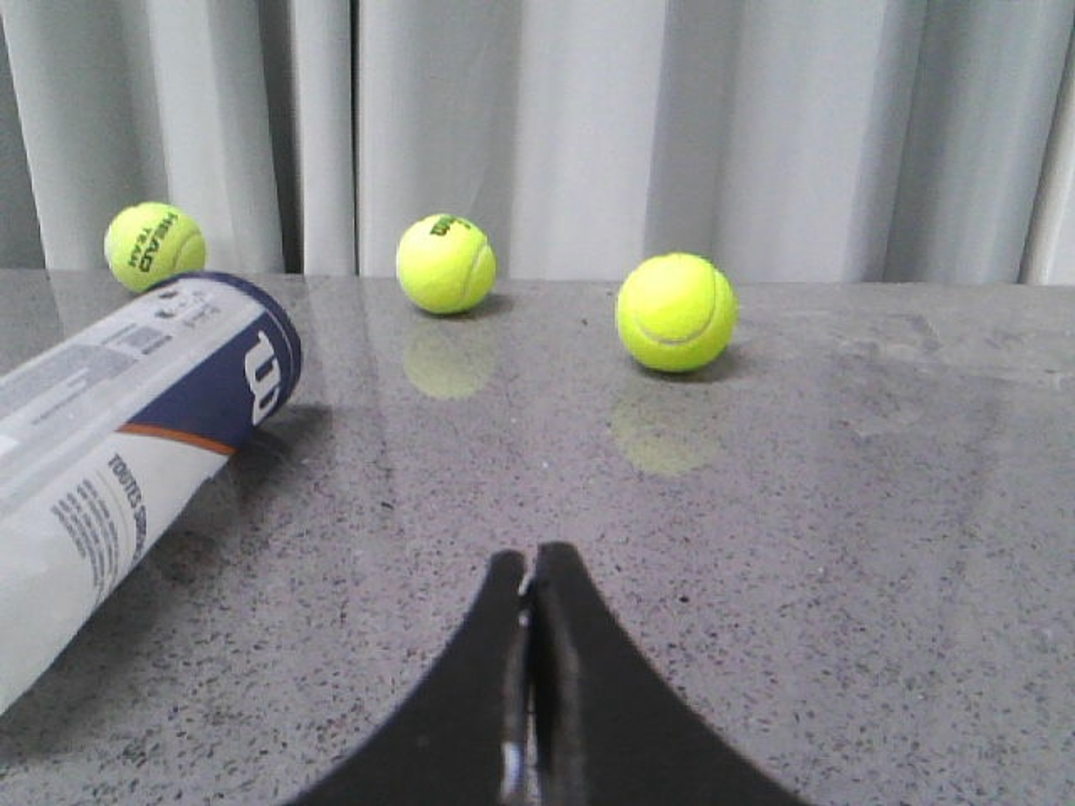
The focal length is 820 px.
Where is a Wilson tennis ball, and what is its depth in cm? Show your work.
Location: (677, 309)
Endpoints: (617, 313), (736, 313)
Span in the image = 736 - 617 = 119 px
Real span ≈ 6.6 cm
Depth = focal length × real span / span in the image = 820 × 6.6 / 119 = 45.5 cm
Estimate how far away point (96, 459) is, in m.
0.253
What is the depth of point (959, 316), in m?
0.578
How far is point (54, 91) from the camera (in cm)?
63.7
